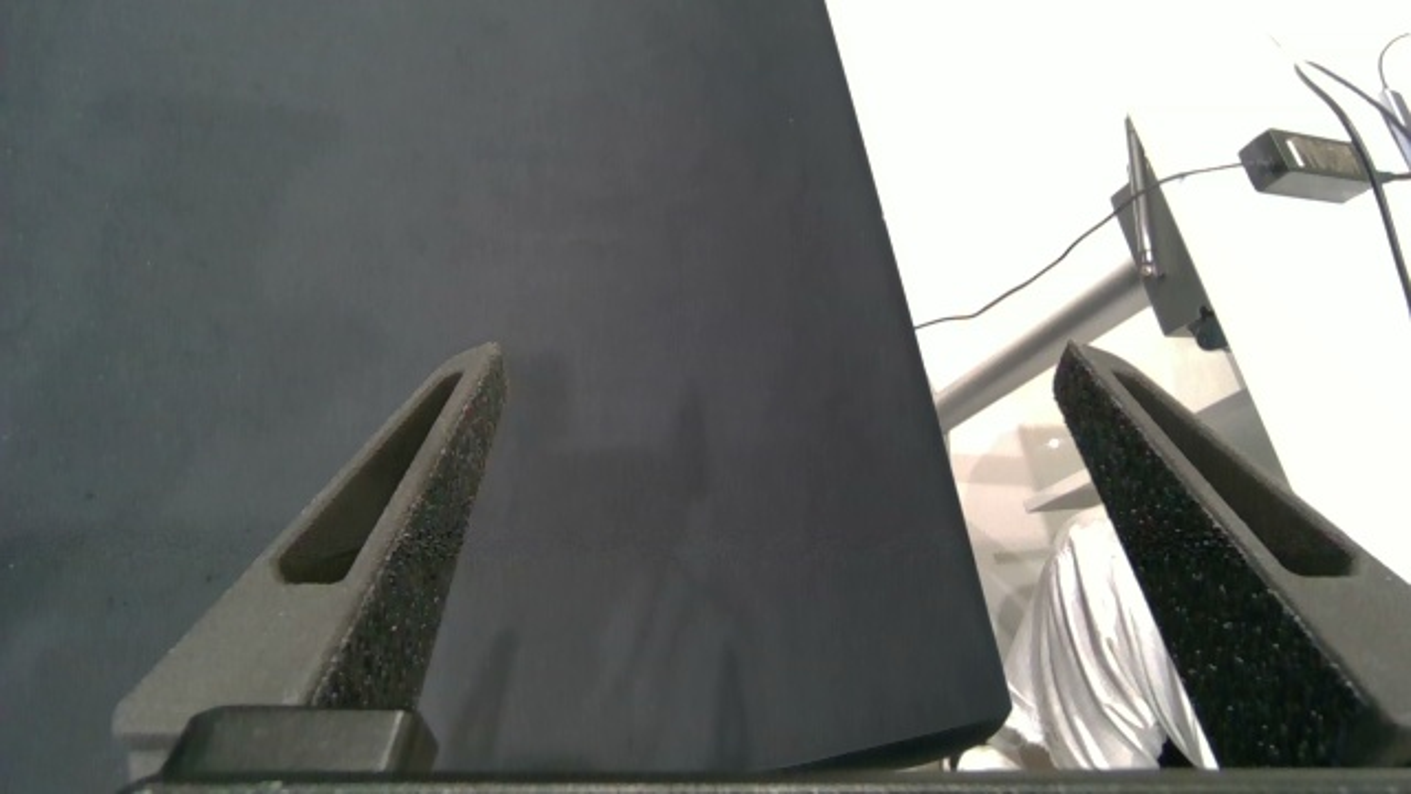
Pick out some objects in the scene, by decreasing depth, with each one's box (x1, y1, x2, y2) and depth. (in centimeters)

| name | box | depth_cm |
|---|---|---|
| white fabric | [1005, 507, 1217, 770] | 76.6 |
| black power adapter | [1239, 130, 1369, 203] | 64.1 |

